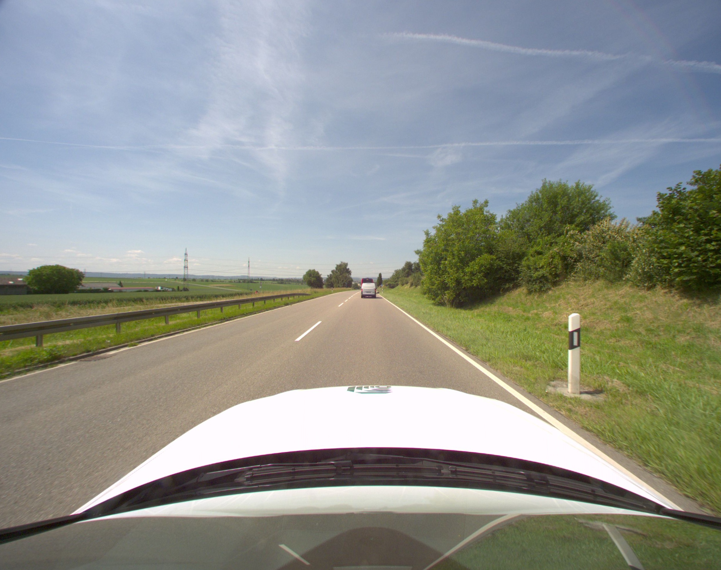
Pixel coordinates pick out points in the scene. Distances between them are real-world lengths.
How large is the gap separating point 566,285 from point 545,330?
511 centimetres

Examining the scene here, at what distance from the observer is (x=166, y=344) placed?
24.2 ft

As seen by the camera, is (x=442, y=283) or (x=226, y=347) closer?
(x=226, y=347)

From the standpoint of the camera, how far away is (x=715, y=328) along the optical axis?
5895mm

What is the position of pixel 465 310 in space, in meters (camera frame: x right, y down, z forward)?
(6.40, 1.71, 17.27)

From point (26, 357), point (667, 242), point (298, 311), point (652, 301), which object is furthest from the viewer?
point (298, 311)

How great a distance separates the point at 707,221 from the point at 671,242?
0.83m

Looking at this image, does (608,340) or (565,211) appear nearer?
(608,340)

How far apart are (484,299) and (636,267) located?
375 inches

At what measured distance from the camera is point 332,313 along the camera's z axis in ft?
48.9

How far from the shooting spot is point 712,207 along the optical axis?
683cm

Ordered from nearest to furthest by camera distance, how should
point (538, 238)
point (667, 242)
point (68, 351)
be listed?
1. point (68, 351)
2. point (667, 242)
3. point (538, 238)

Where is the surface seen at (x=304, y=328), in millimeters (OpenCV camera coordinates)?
(-2159, 1580, 9579)

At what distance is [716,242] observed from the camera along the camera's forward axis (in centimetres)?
694

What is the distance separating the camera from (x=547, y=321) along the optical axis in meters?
10.3

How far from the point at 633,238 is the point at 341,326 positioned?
12.1m

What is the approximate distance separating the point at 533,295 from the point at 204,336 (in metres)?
14.7

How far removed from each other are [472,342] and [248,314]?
1179 centimetres

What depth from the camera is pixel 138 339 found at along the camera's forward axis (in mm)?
7626

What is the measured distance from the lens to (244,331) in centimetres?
927

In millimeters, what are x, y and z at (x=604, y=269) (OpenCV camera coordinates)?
(10027, -585, 11307)

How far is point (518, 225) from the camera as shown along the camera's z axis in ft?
64.0

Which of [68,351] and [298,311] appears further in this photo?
[298,311]
